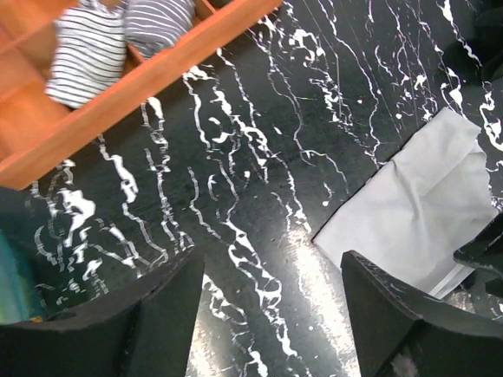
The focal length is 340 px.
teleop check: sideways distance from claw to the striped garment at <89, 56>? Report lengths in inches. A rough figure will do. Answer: 7 in left
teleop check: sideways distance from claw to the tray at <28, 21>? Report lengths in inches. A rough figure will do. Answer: 10 in left
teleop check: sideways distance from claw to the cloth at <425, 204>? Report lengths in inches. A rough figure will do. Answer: 7 in right
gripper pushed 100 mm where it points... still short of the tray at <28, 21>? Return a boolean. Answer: true
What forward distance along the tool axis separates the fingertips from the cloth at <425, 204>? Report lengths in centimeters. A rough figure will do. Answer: around 17 cm
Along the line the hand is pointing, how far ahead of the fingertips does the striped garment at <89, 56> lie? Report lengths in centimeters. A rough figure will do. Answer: around 22 cm
